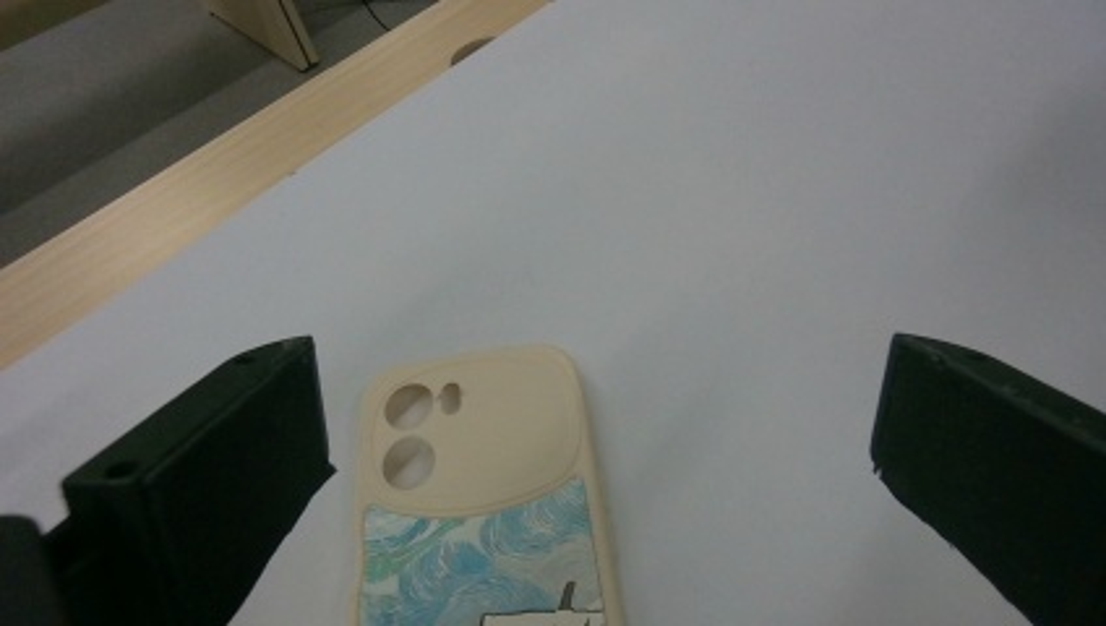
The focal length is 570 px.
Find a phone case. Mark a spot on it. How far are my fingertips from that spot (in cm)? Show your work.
Where the fingertips would meet: pixel (604, 345), depth ≈ 11.2 cm
Phone case: pixel (483, 496), depth ≈ 18.7 cm
Ahead = object depth − fingertip depth = 18.7 − 11.2 = 7.5 cm
Right of the fingertips ≈ -3.3 cm
Down from the fingertips ≈ 5.5 cm
Straight-line distance = √(ahead² + right² + down²) = √(7.5² + (-3.3)² + 5.5²) = 9.9 cm
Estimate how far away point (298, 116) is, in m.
0.358
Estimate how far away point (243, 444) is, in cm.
6.9
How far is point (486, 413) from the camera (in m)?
0.205
